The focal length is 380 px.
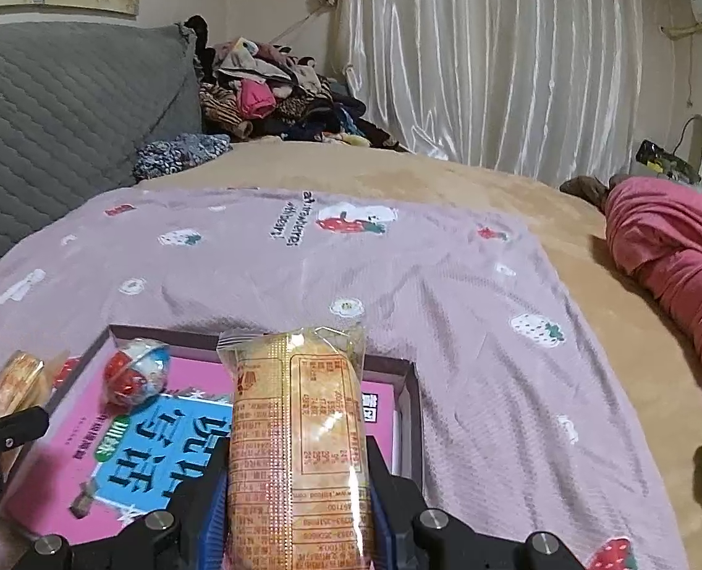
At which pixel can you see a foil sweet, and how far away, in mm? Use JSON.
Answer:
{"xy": [138, 369], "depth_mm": 265}

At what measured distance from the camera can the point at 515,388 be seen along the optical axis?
33.8 cm

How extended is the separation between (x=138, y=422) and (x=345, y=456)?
258 millimetres

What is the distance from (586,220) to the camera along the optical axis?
1.008m

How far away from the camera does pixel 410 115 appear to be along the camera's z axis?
2.155 m

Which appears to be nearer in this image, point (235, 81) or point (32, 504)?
point (32, 504)

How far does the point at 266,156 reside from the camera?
3.916 ft

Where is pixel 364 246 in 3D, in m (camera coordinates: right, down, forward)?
(0.021, -0.058, 0.568)

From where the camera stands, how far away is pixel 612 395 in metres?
0.336

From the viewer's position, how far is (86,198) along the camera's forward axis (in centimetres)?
81.5

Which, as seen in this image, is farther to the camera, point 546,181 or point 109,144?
point 546,181

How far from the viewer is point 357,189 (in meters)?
0.885

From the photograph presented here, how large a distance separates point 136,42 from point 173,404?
4.453 ft

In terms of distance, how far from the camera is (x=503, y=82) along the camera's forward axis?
6.806 ft

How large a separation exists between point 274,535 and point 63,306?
46.6cm

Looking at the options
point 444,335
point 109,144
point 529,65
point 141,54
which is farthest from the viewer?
point 529,65

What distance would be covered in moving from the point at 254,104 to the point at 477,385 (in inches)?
59.46

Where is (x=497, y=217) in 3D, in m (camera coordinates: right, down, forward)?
(0.321, -0.155, 0.785)
